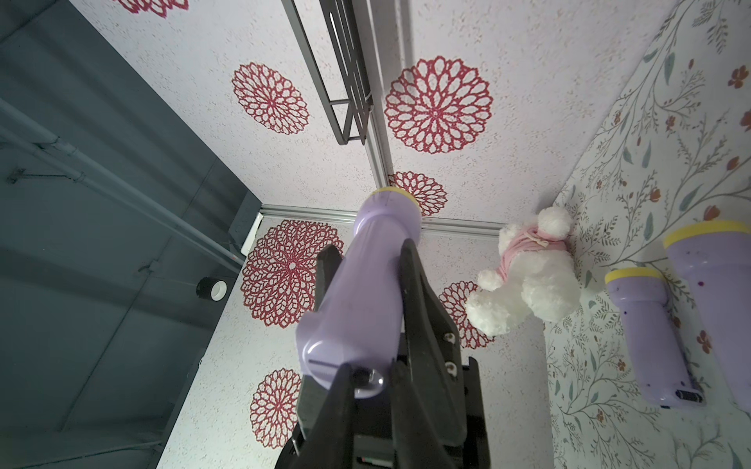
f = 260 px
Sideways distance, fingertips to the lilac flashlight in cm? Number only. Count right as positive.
-0.4

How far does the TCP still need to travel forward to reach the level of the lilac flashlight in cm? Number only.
2.6

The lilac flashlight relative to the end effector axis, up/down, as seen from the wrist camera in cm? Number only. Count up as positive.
2.0

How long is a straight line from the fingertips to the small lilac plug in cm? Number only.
0.5

